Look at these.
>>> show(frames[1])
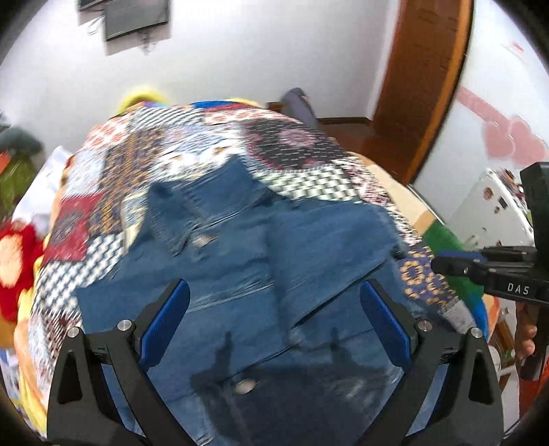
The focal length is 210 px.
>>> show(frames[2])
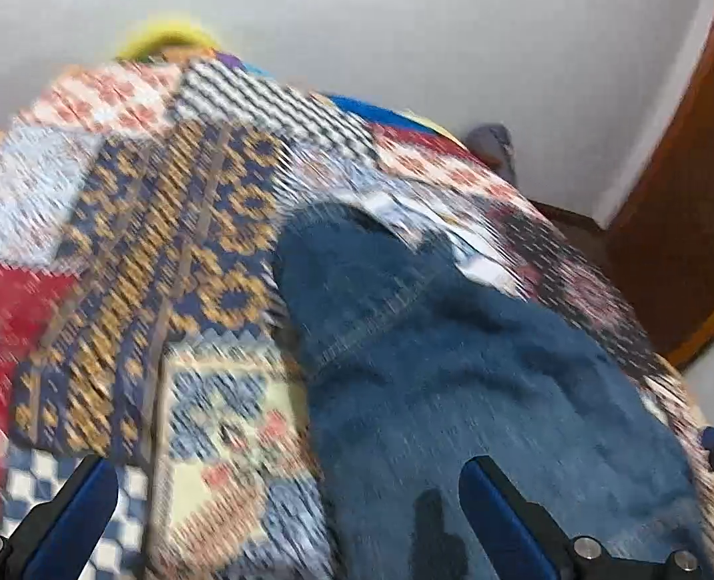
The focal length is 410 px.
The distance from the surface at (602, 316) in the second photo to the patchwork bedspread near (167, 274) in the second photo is 16.3 in.
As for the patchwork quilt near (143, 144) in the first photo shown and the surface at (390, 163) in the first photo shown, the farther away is the surface at (390, 163) in the first photo shown.
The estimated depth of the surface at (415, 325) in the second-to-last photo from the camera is 2.5 in.
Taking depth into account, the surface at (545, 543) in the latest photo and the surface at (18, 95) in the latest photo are 59.1 in apart.
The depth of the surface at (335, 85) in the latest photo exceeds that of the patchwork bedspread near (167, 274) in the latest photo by 39.0 in.
